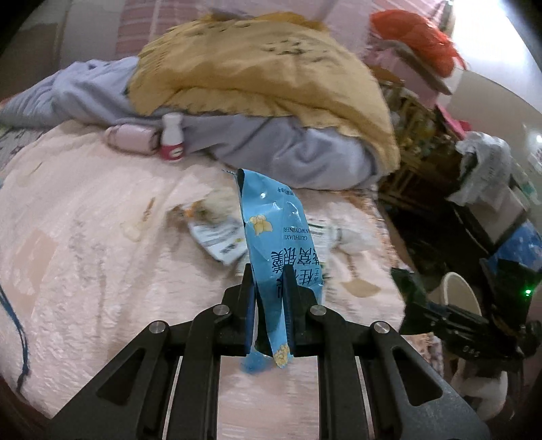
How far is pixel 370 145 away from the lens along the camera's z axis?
15.97 inches

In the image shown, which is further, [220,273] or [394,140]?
[394,140]

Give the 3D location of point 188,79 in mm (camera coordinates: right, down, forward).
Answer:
(-165, -293, 334)

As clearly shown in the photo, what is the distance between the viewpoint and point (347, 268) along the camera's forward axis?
1.076ft

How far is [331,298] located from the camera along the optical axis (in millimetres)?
276

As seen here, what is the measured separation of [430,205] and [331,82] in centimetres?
127.8

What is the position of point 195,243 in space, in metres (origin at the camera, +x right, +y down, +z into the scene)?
(-0.107, 0.034, 0.295)

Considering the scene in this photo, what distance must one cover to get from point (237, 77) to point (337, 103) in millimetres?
205

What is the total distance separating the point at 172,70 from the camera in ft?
1.025

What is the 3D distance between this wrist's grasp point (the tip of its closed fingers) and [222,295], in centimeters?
14.6

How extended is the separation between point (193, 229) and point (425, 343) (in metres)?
0.414

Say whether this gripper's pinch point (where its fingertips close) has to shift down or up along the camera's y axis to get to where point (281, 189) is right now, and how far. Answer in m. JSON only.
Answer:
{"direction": "up", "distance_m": 0.053}

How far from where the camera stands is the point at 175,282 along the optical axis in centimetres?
24.3

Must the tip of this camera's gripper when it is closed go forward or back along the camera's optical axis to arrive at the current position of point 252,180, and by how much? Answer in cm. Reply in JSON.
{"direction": "back", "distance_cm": 2.5}

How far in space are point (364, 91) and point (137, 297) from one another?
576 mm

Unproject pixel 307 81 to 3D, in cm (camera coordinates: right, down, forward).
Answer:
(7.6, -27.2, 33.7)

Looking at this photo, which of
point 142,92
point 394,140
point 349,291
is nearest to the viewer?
point 349,291

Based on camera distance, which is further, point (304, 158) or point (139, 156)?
point (139, 156)

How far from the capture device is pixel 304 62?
339 mm

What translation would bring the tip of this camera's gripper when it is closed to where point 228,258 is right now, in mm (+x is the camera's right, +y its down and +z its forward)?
(-52, 14, 135)

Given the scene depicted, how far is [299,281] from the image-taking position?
126 mm

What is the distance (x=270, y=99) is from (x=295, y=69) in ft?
0.275

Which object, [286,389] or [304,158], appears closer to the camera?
[286,389]

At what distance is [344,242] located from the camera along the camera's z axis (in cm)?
34.6

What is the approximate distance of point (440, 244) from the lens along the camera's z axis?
3.766ft

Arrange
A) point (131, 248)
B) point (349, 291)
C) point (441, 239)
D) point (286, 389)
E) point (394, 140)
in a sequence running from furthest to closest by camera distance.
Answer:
point (441, 239) > point (394, 140) > point (349, 291) > point (131, 248) > point (286, 389)

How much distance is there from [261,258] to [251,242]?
10 millimetres
